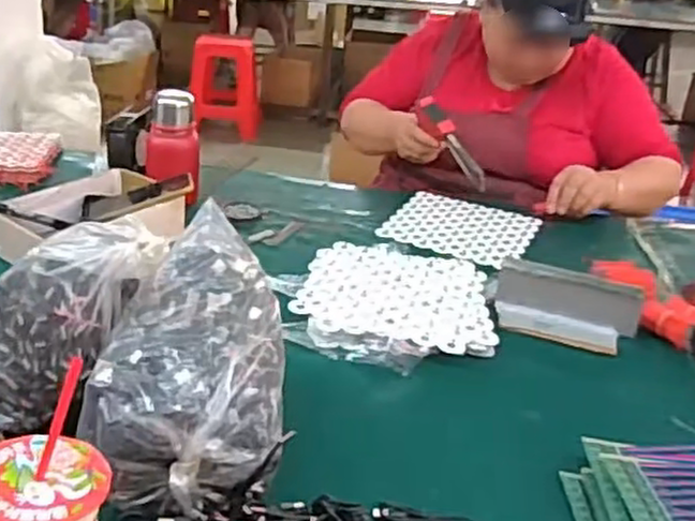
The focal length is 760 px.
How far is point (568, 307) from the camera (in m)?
0.925
